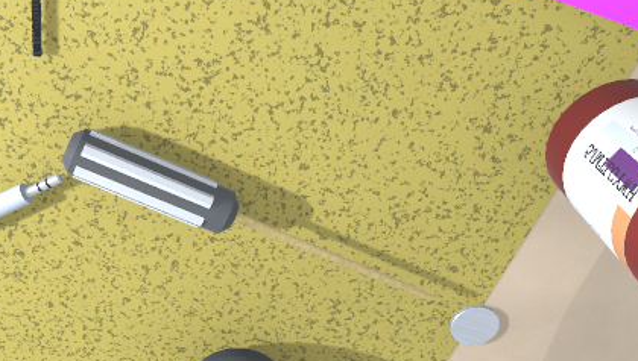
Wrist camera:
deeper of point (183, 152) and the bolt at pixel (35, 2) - point (183, 152)
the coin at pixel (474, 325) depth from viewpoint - 27 cm
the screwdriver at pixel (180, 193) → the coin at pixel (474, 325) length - 13 cm
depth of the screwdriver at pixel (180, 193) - 22 cm
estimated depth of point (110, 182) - 21 cm
